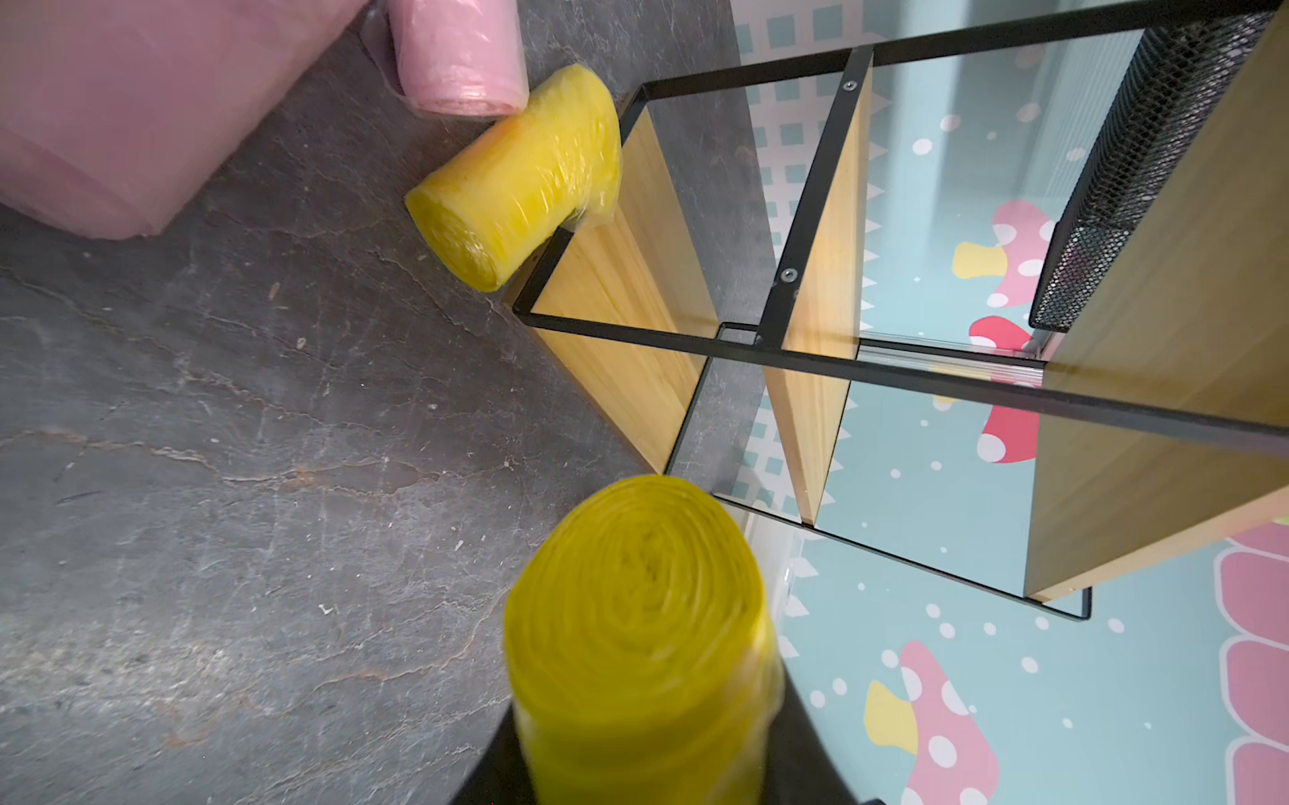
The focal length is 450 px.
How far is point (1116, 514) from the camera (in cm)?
24.0
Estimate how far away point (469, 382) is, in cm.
27.1
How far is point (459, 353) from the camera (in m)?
0.262
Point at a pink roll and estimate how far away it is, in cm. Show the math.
Position in the image: (458, 43)
Opposite edges: (397, 58), (523, 58)
Apparent size = 523 − 397 = 126 px
Actual size ≈ 5.4 cm
Depth = focal length × actual size ÷ apparent size = 450 × 5.4 ÷ 126 = 19.3 cm
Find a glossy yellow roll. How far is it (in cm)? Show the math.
Position in the image: (539, 174)
Opposite edges: (441, 258), (616, 116)
Apparent size = √((616 − 441)² + (258 − 116)²) = 225 px
Actual size ≈ 12.8 cm
Depth = focal length × actual size ÷ apparent size = 450 × 12.8 ÷ 225 = 25.6 cm
